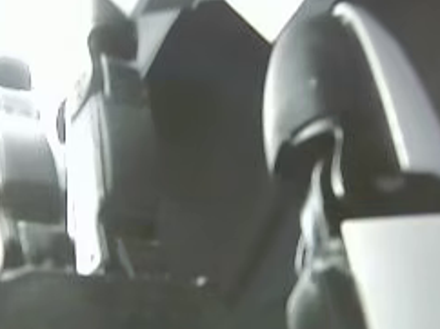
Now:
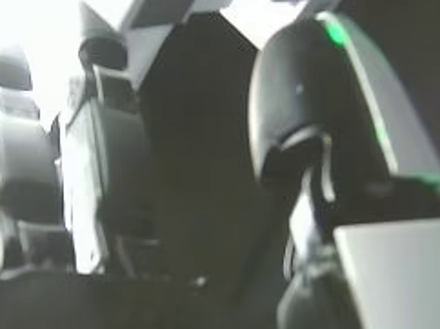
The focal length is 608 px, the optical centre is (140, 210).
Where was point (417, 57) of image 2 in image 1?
[421, 48]
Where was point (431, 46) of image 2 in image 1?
[436, 37]
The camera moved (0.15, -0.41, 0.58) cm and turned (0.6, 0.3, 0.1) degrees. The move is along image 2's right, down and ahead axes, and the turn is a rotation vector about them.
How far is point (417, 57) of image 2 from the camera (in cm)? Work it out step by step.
Match in image 1: (421, 48)
Lens distortion: small
Corrected for the turn = (421, 48) rotated by (-0.6, -0.3, -0.1) degrees = (416, 55)
Parallax in y = 55 - 57 = -2 px, too small to triangulate
Estimated depth ~ 89.6 cm
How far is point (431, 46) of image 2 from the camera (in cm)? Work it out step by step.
Match in image 1: (436, 37)
Lens distortion: small
Corrected for the turn = (436, 37) rotated by (-0.6, -0.3, -0.1) degrees = (431, 44)
Parallax in y = 44 - 46 = -2 px, too small to triangulate
Estimated depth ~ 88.0 cm
